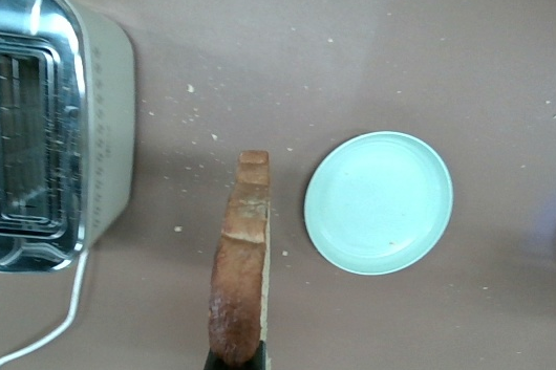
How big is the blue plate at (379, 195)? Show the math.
Real size ≈ 20.1 cm
Edges: (305, 203), (452, 203)
Size in pixels = 452 - 305 = 147 px
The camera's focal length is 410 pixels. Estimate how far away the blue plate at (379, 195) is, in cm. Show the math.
Depth = focal length · real size / size in pixels = 410 · 20.1 / 147 = 56.1 cm
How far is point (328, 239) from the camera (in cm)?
56.4
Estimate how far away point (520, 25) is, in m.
0.50
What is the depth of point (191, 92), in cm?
50.2
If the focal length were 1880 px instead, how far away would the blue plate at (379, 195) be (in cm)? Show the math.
Depth = focal length · real size / size in pixels = 1880 · 20.1 / 147 = 257.1 cm
